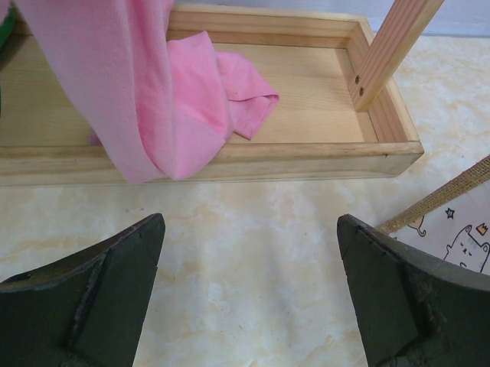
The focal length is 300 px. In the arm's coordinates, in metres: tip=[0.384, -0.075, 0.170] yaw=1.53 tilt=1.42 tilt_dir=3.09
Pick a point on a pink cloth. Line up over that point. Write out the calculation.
Pink cloth: at (162, 103)
Spot straight below the gripper: (233, 288)
Error right in the image ~ -0.050 m
Error up in the image ~ 0.060 m
Image right, in the arm's axes = (cos(yaw), sin(yaw)) = (cos(1.53), sin(1.53)) = (0.041, 0.999)
Image up, in the arm's axes = (-sin(yaw), cos(yaw)) = (-0.999, 0.041)
Move = error right * image right + error up * image up = -0.050 * (0.041, 0.999) + 0.060 * (-0.999, 0.041) = (-0.062, -0.047) m
Goal = tip + move = (0.384, -0.075) + (-0.062, -0.047) = (0.322, -0.122) m
Length of the move = sqrt((-0.062)**2 + (-0.047)**2) = 0.078 m
Lined up before moving (within 0.02 m)? 0.078 >= 0.02, so no
